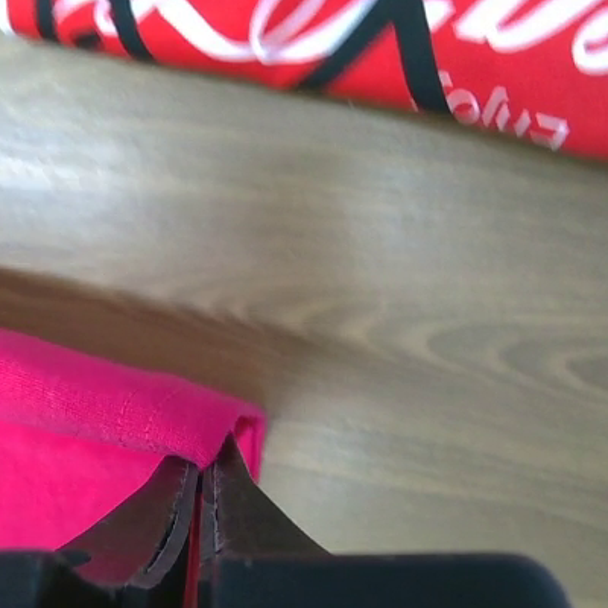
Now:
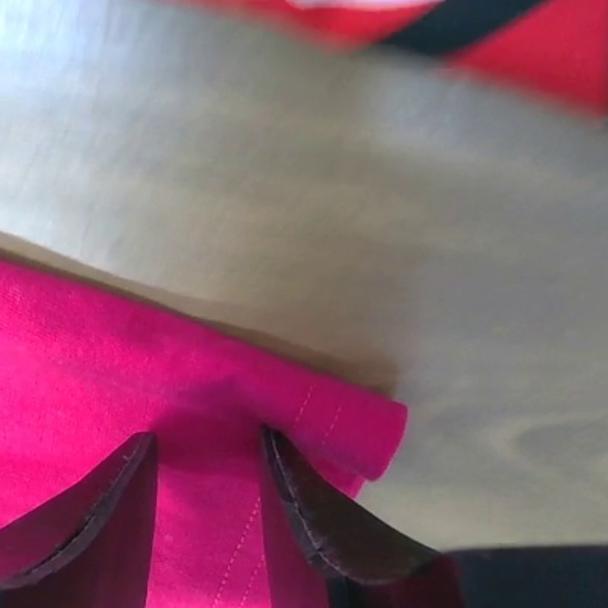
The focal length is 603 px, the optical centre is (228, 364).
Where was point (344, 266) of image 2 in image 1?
[299, 219]
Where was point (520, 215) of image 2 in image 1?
[404, 179]
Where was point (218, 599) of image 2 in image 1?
hidden
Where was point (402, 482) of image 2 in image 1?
[354, 382]
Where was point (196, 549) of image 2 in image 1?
hidden
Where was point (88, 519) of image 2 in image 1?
on the gripper
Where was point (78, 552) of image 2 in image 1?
on the gripper
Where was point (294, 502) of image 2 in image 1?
on the gripper
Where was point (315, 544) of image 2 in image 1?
on the gripper
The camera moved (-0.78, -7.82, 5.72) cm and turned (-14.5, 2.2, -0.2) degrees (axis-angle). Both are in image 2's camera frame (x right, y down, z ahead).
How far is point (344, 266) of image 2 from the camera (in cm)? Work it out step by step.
In image 1: (299, 219)
Lens distortion: small
Corrected for the turn = (299, 219) rotated by (14.5, -2.2, 0.2) degrees = (282, 44)
Shift in y = 44 - 266 = -222 px
Pixels from centre = 44 - 364 = -320 px
Depth = (focal length * move down - pixels from centre * move ahead) / shift = (603 * (-7.82) - (-320) * 5.72) / (-222) = (-4715.46 - (-1830.4)) / (-222) = -2885.06 / (-222) = 13.0 cm
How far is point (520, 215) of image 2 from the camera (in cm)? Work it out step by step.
In image 1: (404, 179)
Lens distortion: small
Corrected for the turn = (404, 179) rotated by (14.5, -2.2, 0.2) degrees = (400, -2)
Shift in y = -2 - 215 = -217 px
Pixels from centre = -2 - 364 = -366 px
Depth = (focal length * move down - pixels from centre * move ahead) / shift = (603 * (-7.82) - (-366) * 5.72) / (-217) = (-4715.46 - (-2093.52)) / (-217) = -2621.94 / (-217) = 12.1 cm
